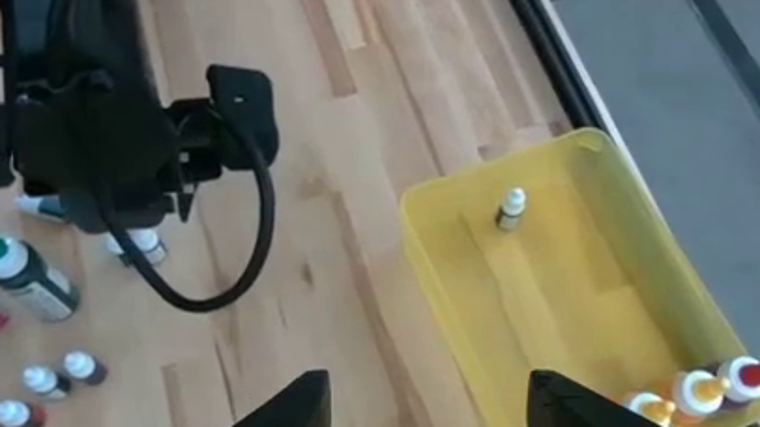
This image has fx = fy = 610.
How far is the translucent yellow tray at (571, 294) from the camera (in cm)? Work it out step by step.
True size ~ 20.2 cm
Opposite edges: (455, 357), (665, 224)
Size in pixels = sqrt((665 - 455)**2 + (357 - 224)**2) = 249 px
Depth = focal length * true size / size in pixels = 610 * 20.2 / 249 = 49.5 cm
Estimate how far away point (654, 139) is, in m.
1.628
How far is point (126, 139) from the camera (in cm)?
25.9
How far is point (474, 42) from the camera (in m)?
0.603
